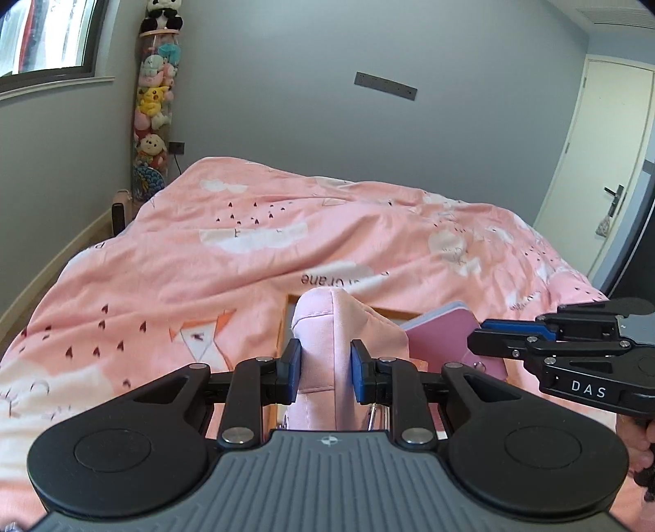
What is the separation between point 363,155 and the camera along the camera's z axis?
1917 millimetres

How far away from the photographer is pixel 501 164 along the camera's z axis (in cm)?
197.6

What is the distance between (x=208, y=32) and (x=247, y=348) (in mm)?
1981

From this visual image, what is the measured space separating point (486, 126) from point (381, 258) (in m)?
1.897

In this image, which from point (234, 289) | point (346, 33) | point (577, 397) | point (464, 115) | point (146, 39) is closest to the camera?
point (577, 397)

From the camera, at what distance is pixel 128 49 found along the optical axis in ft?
3.613

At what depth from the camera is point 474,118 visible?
1787mm

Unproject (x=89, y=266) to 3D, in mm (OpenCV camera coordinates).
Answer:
(-368, -11, 367)

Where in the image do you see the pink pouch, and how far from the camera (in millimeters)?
(328, 327), 139 millimeters

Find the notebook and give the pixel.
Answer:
[446, 336]

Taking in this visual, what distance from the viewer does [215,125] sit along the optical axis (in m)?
1.730

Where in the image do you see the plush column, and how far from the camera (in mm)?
(156, 102), 1404 mm

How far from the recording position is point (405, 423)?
66 mm

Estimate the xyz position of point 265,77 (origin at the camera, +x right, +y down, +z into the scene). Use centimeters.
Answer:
(-38.9, -121.9, 159.0)

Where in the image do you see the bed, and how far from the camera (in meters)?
[246,262], 0.506 meters

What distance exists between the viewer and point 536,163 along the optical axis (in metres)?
1.965

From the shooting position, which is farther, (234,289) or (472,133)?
(472,133)

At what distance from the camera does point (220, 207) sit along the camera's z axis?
2.401 feet

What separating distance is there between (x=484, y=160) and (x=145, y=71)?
2360 millimetres

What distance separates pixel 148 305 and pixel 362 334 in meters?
0.364

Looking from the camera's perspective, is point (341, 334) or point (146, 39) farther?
point (146, 39)
